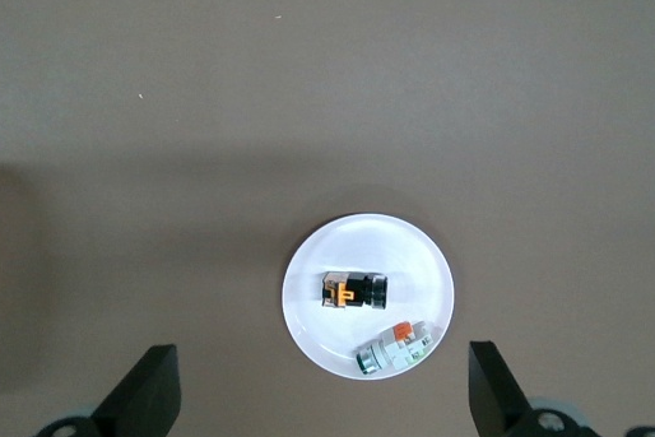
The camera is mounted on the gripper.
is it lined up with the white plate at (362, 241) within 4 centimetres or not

no

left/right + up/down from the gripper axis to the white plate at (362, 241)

right: 0.8 inches, down: 2.3 inches

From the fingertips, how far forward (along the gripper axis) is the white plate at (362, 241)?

14.4 inches

